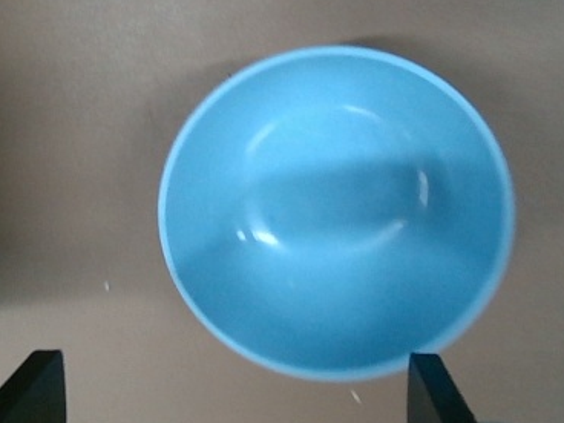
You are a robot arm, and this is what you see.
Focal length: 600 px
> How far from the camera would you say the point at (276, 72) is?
About 219 millimeters from the camera.
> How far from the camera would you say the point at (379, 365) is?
About 245 millimeters from the camera.
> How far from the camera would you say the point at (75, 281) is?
About 296 millimeters from the camera.
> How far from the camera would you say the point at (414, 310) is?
About 252 millimeters from the camera.
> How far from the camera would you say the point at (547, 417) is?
About 309 millimeters from the camera.
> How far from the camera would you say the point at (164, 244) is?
About 225 millimeters from the camera.
